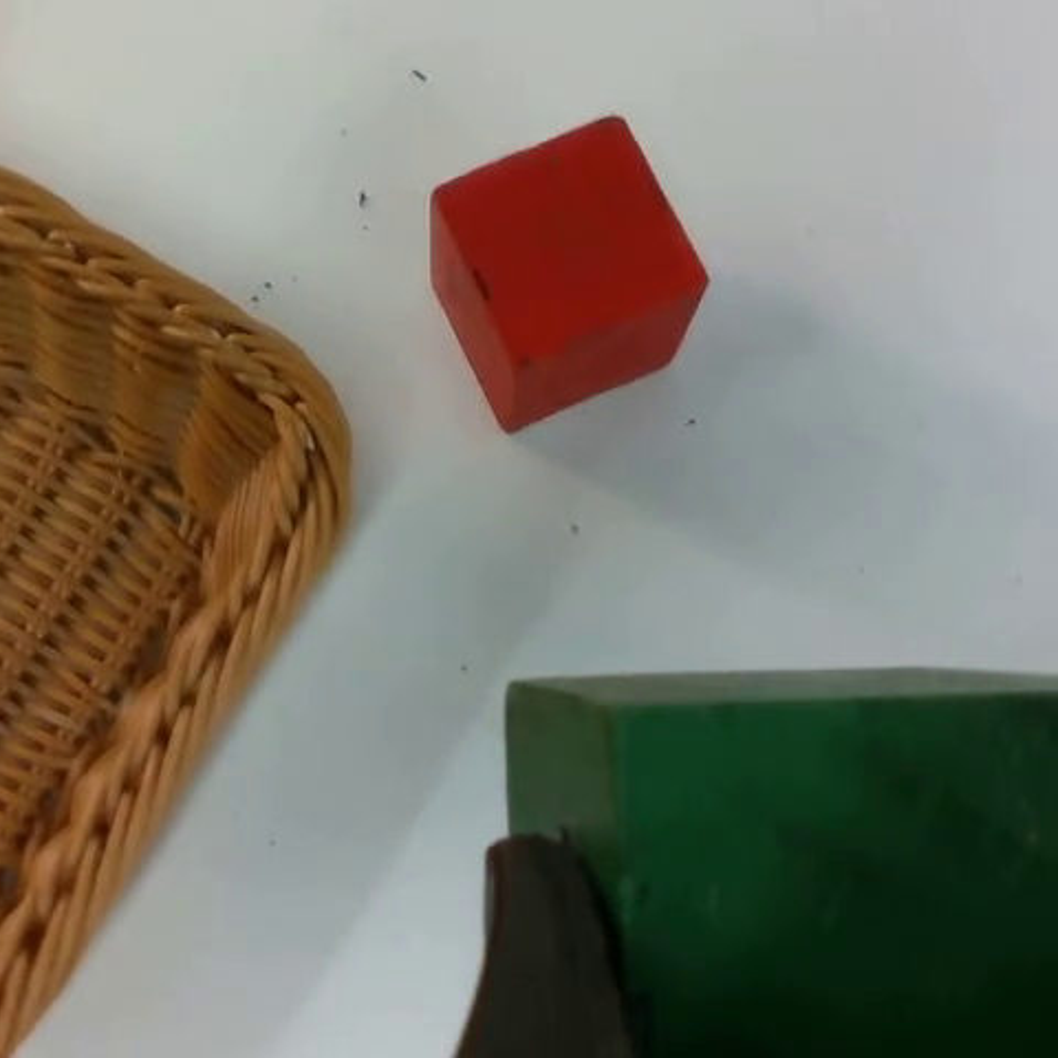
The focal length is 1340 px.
Seen from the camera, of the green cube at pixel (796, 860) and the red cube at pixel (567, 272) the further one is the red cube.
The span of the red cube at pixel (567, 272) from edge to edge is 6.3 centimeters.
